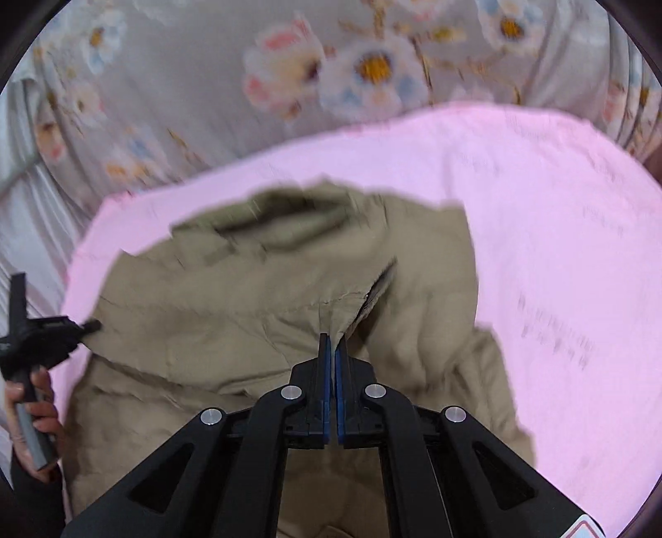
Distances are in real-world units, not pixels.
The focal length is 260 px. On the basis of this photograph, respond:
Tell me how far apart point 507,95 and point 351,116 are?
1.159ft

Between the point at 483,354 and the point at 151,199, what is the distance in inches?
29.68

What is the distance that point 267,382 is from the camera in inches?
6.54

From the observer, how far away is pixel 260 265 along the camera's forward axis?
25.0cm

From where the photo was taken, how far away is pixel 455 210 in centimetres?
23.4

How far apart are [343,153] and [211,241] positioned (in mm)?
266

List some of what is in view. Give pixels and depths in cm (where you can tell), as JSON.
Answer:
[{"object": "pink sheet", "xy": [559, 248]}, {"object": "jacket", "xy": [248, 323], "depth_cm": 20.2}]

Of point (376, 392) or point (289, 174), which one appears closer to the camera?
point (376, 392)

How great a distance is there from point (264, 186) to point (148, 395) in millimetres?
361

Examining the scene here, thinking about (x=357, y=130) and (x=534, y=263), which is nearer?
(x=534, y=263)

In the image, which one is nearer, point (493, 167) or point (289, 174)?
point (493, 167)

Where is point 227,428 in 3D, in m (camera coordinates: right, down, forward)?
(-0.030, 0.043, 0.060)

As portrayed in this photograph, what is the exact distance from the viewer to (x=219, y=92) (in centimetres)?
37.8

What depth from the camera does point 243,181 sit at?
44.4 cm

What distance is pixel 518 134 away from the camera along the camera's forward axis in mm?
344

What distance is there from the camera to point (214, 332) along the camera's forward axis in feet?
0.667

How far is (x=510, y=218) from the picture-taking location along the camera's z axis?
0.239 metres

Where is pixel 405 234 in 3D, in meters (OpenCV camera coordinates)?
(0.066, -0.040, 0.223)
